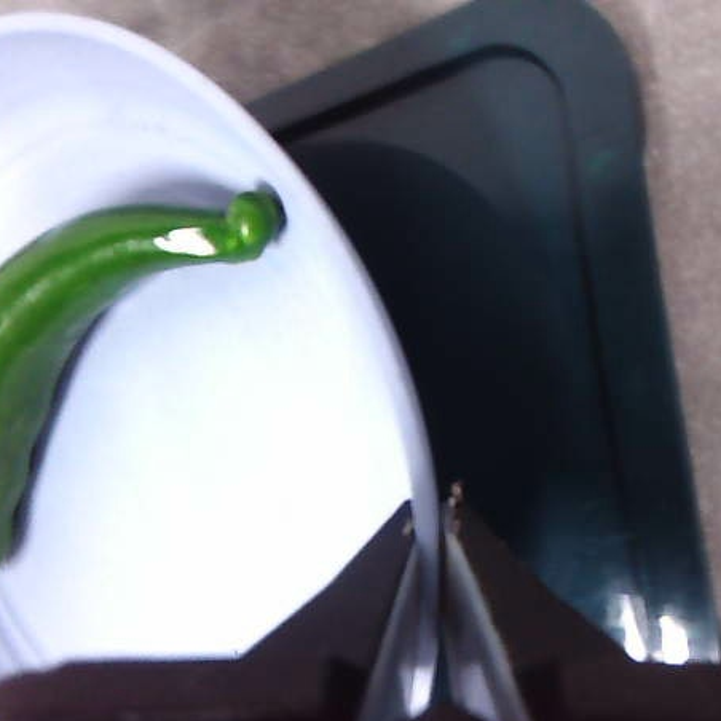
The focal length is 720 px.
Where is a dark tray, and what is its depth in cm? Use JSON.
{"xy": [471, 147], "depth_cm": 15.5}
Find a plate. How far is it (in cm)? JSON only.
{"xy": [236, 439], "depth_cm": 17.0}
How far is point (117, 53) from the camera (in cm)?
13.7
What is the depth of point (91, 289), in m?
0.164
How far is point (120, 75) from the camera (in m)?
0.145
